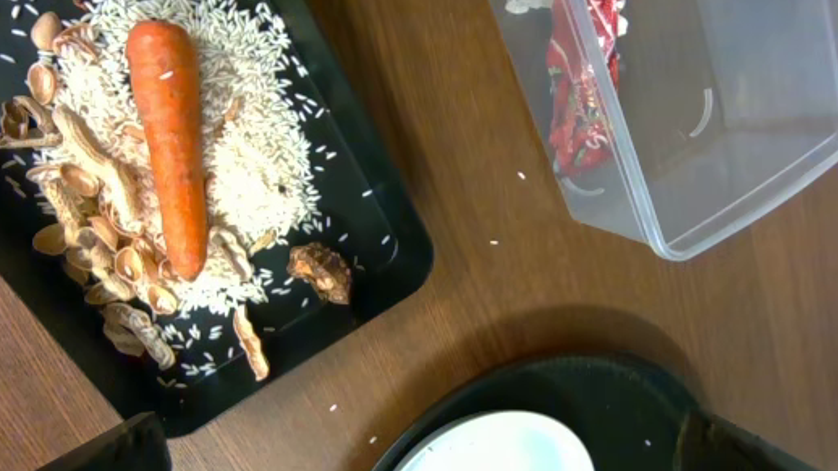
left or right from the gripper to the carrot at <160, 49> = left
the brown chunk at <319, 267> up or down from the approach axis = down
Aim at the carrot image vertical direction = up
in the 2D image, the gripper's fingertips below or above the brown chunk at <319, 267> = below
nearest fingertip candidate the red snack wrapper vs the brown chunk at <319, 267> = brown chunk
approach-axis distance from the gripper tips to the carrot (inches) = 7.7
